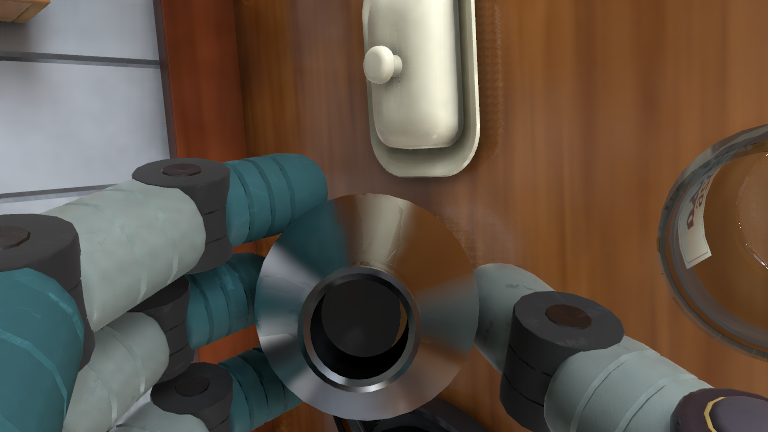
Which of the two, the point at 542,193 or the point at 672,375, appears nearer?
the point at 672,375

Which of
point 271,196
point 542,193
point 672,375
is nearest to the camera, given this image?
point 672,375

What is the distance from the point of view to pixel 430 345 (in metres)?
0.142

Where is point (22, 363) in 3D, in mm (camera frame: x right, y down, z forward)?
(-52, 21, 82)

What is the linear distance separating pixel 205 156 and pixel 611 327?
0.464 meters

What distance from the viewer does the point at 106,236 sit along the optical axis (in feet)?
0.399

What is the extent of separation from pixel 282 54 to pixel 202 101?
94 mm

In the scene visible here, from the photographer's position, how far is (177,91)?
1.724 feet

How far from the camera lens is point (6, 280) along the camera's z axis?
95mm

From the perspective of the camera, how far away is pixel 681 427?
0.399 ft

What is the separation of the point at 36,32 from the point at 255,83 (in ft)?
0.604

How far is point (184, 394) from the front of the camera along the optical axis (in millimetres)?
179

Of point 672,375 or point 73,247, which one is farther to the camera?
point 672,375

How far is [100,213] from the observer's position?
0.125m

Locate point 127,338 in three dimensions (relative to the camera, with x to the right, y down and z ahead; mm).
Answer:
(-68, 32, 149)

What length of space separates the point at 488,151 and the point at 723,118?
13.7 cm

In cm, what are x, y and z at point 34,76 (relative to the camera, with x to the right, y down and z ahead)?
(-28.6, -11.4, 46.2)

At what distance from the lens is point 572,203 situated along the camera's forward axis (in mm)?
334

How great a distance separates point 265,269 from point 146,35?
44.1 cm

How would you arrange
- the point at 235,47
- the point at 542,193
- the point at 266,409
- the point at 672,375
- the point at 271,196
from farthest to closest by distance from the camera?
the point at 235,47 → the point at 542,193 → the point at 266,409 → the point at 271,196 → the point at 672,375

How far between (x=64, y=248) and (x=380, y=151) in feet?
1.062

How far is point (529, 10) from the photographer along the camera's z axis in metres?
0.337
